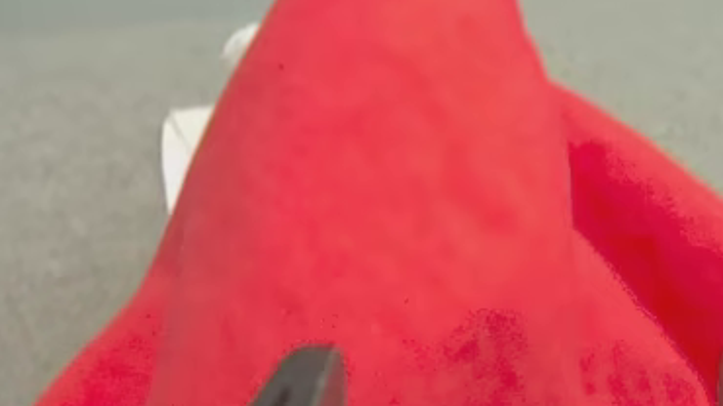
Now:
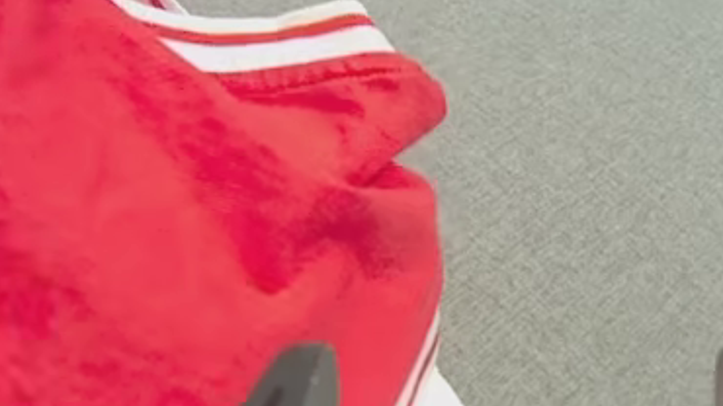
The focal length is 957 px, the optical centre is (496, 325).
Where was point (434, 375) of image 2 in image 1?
out of view
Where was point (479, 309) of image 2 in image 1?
out of view
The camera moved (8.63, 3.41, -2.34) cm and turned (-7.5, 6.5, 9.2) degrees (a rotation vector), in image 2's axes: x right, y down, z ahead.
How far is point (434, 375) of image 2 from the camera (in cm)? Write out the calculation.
Same point in image 1: out of view, so can't triangulate
Depth by eye ≈ 22.9 cm
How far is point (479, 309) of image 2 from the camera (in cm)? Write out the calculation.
Same point in image 1: out of view, so can't triangulate
Depth by eye ≈ 25.6 cm
